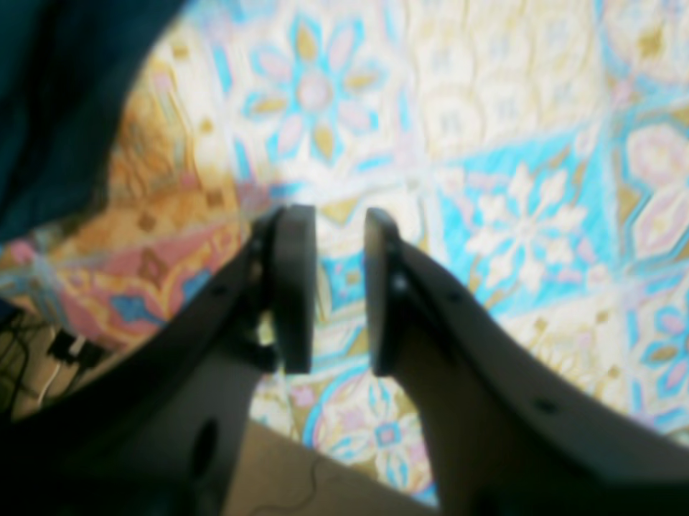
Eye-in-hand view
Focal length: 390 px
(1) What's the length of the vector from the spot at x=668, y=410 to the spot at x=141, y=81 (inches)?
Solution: 12.8 inches
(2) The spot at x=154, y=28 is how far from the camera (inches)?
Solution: 6.6 inches
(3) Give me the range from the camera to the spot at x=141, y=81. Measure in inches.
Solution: 6.7 inches
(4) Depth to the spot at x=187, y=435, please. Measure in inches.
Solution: 2.4 inches
